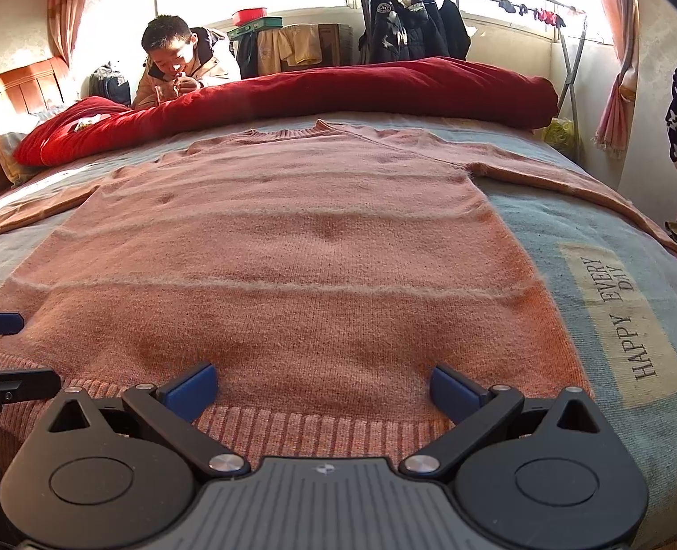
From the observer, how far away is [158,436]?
60mm

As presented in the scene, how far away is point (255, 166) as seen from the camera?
0.35 m

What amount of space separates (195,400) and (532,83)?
91.8 centimetres

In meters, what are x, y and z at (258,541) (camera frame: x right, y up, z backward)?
(-0.011, -0.038, -0.035)

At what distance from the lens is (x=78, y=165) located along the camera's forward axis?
66.2 centimetres

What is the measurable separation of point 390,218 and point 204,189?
0.624ft

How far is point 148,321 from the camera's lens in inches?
6.51

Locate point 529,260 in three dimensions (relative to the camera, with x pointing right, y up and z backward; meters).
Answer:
(0.125, 0.011, -0.191)

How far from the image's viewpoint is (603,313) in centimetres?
16.8

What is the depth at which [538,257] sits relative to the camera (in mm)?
215

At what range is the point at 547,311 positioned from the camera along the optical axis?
0.517 feet

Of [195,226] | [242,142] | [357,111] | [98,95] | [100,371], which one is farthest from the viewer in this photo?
[98,95]

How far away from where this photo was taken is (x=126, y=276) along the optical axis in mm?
197

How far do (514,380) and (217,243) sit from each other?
0.671ft

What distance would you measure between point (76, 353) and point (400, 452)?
7.09 inches

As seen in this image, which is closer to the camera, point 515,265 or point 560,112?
point 515,265

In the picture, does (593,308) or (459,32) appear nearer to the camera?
(593,308)
